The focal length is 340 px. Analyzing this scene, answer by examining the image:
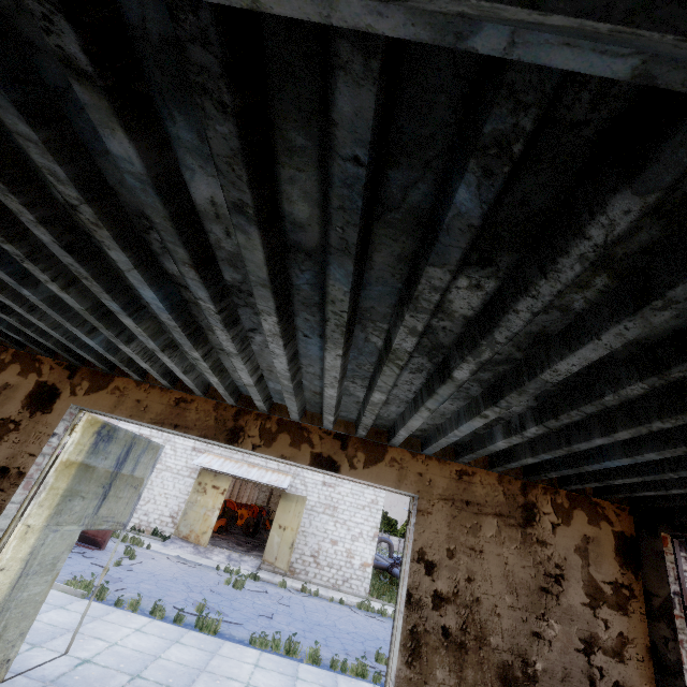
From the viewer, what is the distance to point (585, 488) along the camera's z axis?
5.16m

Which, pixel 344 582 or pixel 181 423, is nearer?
pixel 181 423

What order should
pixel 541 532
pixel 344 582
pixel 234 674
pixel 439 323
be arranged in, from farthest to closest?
pixel 344 582 → pixel 234 674 → pixel 541 532 → pixel 439 323

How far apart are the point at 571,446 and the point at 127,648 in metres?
9.64

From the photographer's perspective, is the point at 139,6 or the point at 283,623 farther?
the point at 283,623

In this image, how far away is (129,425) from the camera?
77.0 ft

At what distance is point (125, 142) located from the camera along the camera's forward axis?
1530mm

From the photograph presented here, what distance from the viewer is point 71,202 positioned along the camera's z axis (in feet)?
6.53

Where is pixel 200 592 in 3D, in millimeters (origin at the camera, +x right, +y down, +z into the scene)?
(-5260, 9122, 12609)

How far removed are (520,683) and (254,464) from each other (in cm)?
2065

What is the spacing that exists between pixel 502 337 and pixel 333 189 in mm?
1383

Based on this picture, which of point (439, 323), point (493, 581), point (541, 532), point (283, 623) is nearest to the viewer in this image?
point (439, 323)

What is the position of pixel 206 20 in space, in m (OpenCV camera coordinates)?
(-0.42, -0.99, 1.06)

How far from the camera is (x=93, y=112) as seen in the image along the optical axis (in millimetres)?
1434

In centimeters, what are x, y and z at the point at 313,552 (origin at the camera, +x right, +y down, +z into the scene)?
(-178, 1262, 2077)

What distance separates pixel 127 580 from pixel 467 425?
13.9 metres

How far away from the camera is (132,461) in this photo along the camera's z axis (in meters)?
7.05

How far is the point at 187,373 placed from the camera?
469cm

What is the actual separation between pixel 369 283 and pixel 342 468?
374cm

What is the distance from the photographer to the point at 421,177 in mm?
1522

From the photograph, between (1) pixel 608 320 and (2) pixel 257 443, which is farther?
(2) pixel 257 443

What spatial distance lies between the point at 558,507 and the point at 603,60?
598 centimetres

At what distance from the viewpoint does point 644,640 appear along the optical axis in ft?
14.7
